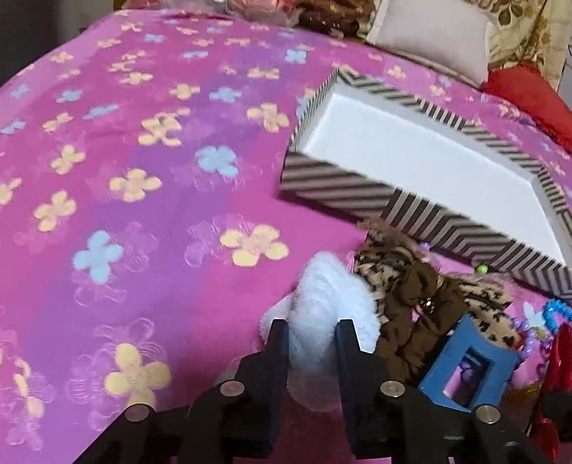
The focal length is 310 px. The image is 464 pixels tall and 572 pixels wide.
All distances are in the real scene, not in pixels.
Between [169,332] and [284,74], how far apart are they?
0.377m

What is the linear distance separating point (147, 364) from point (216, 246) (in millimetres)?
90

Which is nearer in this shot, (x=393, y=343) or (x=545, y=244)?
(x=393, y=343)

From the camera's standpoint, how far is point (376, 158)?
29.4 cm

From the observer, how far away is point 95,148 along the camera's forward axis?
25.3cm

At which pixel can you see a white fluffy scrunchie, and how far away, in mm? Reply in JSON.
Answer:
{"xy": [324, 299], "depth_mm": 136}

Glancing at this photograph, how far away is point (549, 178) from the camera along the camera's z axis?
1.030 feet

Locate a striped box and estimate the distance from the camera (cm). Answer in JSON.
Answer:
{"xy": [360, 200], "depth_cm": 21.3}

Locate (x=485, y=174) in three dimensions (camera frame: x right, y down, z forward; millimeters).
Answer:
(248, -76, 331)

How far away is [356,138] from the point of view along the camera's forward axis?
0.312 m

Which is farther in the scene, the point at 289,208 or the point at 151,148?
the point at 151,148

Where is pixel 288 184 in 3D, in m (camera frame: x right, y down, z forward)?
(0.002, -0.034, 0.223)

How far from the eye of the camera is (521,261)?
0.201 meters

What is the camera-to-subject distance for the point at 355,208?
0.720 ft

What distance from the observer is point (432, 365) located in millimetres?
142

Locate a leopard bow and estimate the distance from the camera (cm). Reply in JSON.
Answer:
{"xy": [396, 264], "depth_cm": 18.7}

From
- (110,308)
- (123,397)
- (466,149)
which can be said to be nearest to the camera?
(123,397)

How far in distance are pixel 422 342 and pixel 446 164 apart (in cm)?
23.9

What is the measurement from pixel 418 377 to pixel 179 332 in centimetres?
13.8

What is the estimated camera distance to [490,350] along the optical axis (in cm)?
15.2
